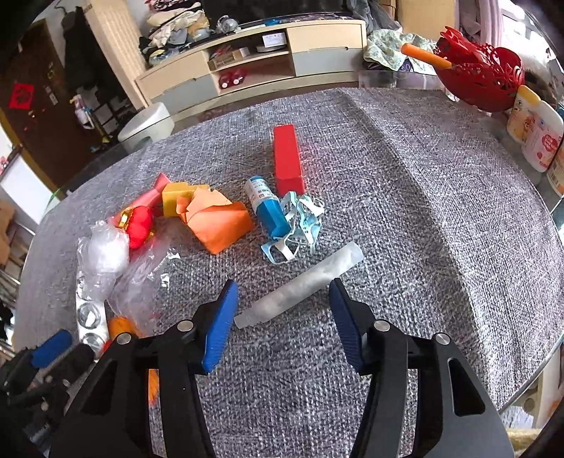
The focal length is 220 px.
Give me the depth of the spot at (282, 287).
127 mm

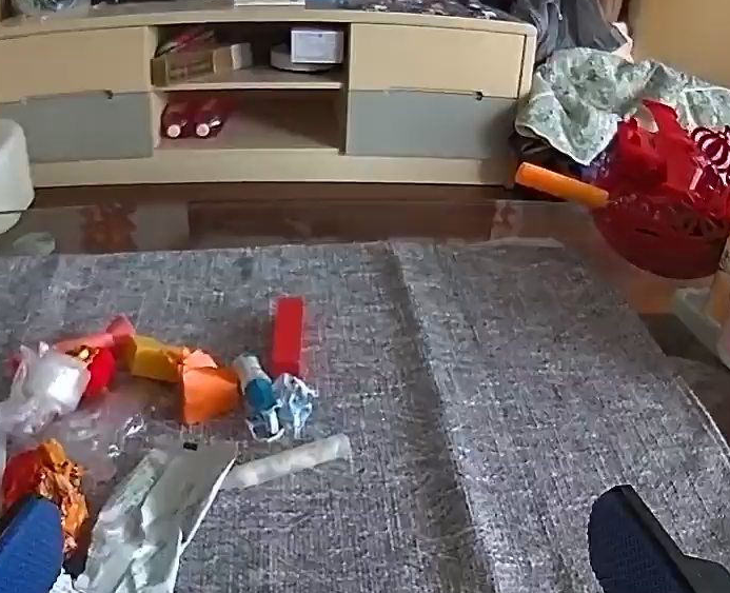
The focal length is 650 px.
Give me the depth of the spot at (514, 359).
472 mm

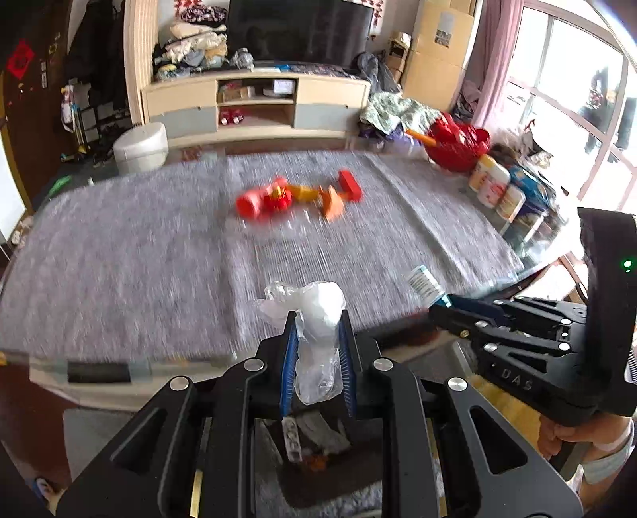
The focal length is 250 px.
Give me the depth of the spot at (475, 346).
117 mm

